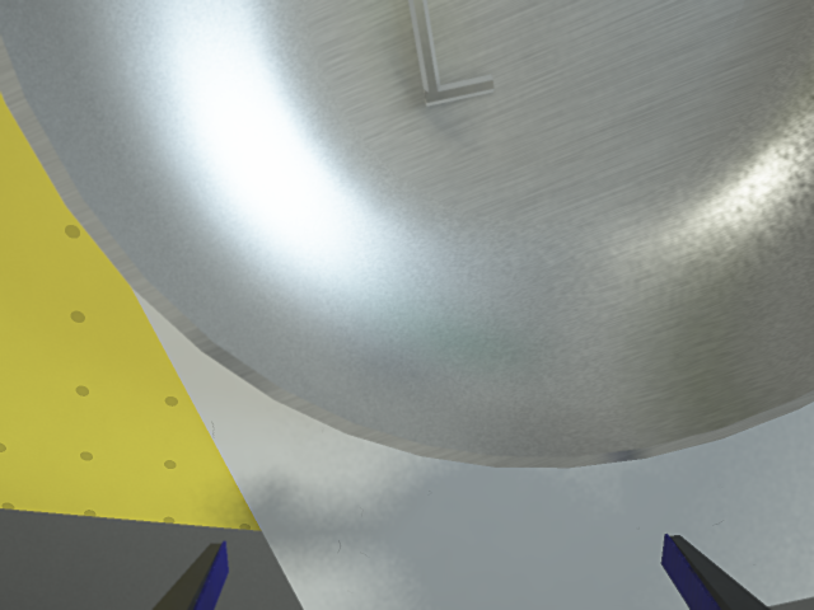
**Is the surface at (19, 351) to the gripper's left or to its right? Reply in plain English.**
To bring the tool in line with the surface at (19, 351), nudge it left.

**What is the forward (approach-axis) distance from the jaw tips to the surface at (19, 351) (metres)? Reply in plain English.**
The forward distance from the fingertips along the gripper's pointing direction to the surface at (19, 351) is 0.036 meters.

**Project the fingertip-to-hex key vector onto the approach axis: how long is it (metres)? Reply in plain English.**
Counting only the direction the gripper points, the hex key is ahead of the jaw tips by 0.018 meters.

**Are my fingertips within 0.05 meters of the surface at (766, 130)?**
no

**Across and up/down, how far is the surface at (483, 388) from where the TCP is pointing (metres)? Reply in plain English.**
Lining up the fingers on the surface at (483, 388) means moving them 0.009 meters to the right and 0.032 meters up.

